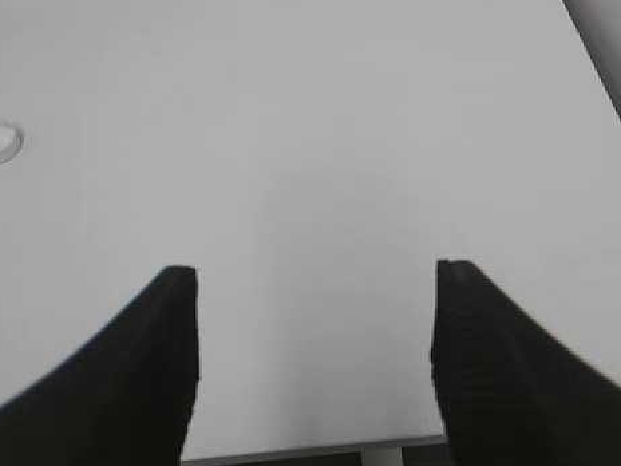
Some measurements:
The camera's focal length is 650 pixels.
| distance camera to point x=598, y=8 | 0.508m. |
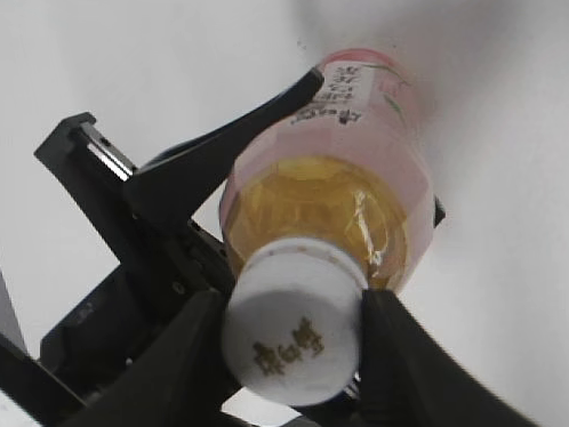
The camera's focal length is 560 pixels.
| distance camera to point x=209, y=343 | 0.098m. |
